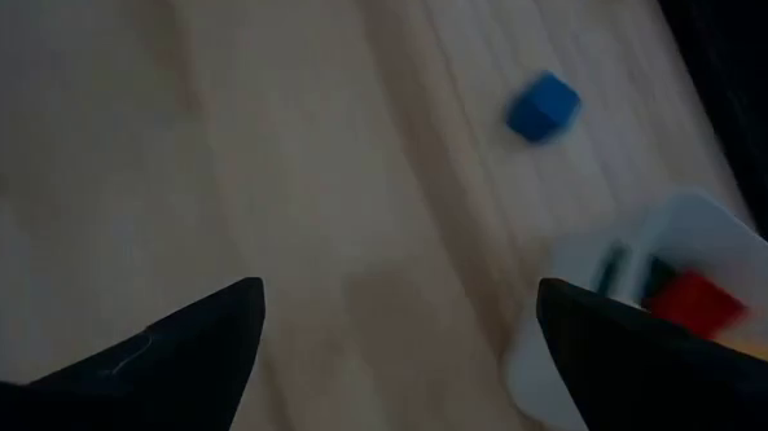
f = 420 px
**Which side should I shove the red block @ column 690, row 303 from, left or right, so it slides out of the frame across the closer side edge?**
Left

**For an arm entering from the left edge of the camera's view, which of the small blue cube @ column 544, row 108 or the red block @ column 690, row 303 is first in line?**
The small blue cube

